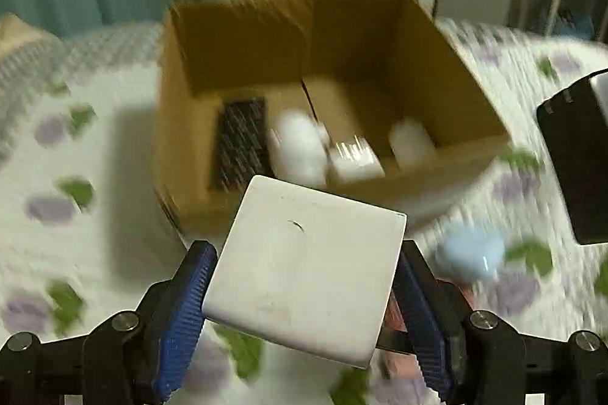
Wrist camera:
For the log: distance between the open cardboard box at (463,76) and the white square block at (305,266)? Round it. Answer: approximately 22 cm
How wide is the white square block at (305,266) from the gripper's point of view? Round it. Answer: approximately 5 cm
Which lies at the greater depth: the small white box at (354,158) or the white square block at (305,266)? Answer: the small white box
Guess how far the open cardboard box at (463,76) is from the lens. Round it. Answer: approximately 26 cm
